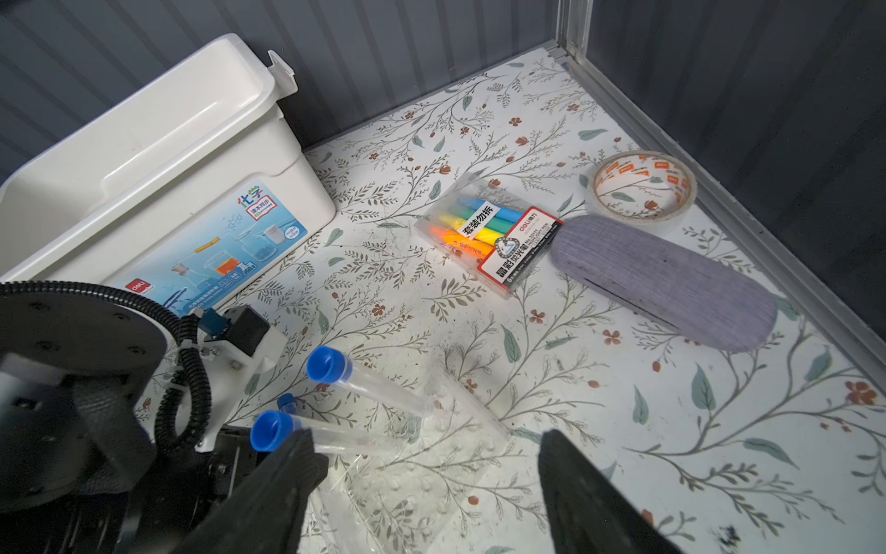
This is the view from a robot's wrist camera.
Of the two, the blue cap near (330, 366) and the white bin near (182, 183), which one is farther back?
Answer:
The white bin.
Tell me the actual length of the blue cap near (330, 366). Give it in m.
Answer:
0.021 m.
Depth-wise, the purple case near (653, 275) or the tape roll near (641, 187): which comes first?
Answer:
The purple case.
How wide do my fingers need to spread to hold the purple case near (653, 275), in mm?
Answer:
59 mm.
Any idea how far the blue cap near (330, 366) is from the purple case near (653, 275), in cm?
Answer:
24.8 cm.
